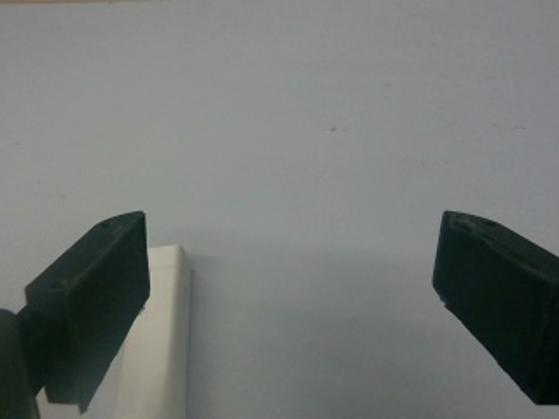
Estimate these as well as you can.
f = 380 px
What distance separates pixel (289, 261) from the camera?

17.4 centimetres, roughly.

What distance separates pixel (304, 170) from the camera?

20.8 centimetres, roughly.

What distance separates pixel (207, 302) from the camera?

16.5 centimetres, roughly.

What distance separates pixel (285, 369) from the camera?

14.6 centimetres, roughly.

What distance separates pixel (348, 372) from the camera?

14.3 centimetres, roughly.

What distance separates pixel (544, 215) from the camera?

17.8 centimetres, roughly.

